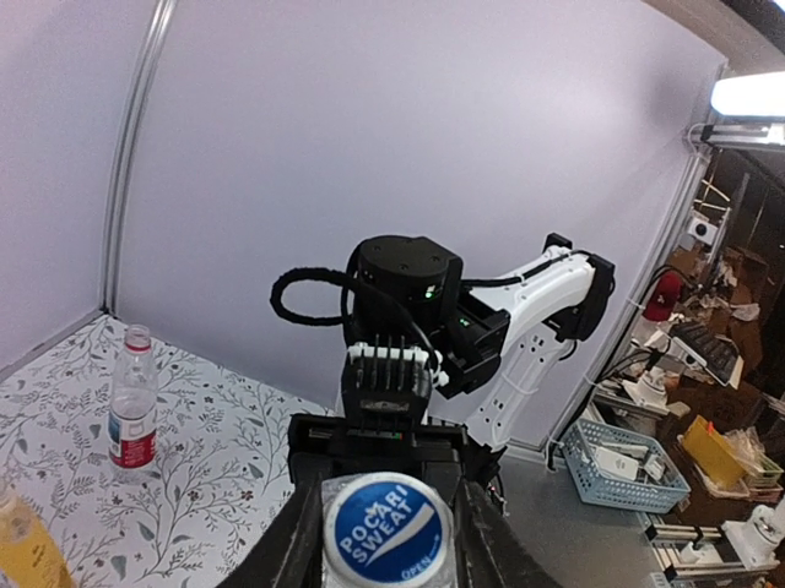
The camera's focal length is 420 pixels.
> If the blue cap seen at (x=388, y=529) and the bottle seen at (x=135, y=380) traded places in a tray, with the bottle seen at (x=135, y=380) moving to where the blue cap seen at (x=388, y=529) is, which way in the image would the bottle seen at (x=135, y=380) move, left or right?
right
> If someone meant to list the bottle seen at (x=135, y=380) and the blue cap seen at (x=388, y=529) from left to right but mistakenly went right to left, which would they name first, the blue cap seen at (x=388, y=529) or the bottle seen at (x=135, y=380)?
the blue cap
